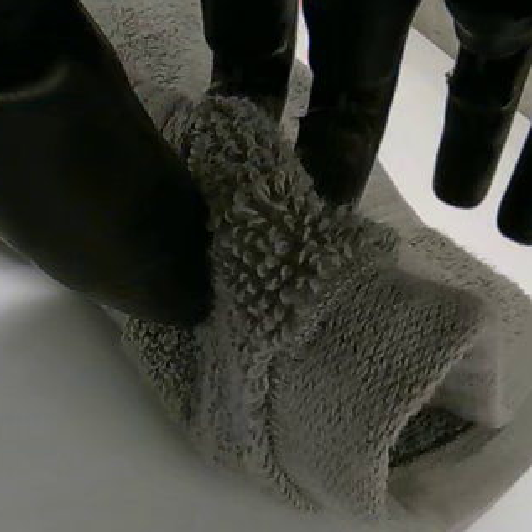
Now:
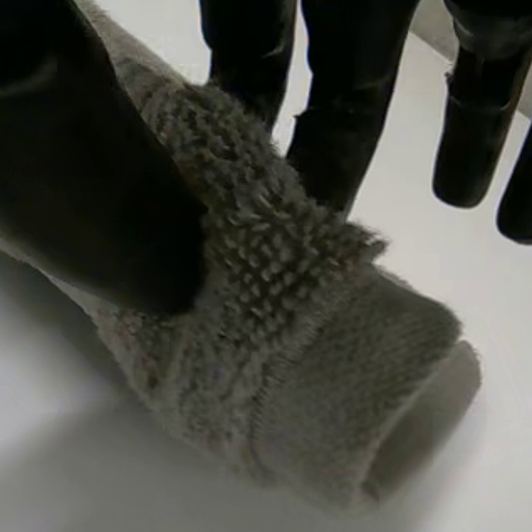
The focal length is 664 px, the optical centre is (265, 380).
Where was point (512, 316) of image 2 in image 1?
out of view
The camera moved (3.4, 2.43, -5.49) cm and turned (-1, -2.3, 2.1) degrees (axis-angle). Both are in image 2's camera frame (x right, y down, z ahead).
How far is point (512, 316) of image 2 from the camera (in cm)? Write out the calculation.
In image 1: out of view, so can't triangulate
Estimated depth ≈ 37.4 cm
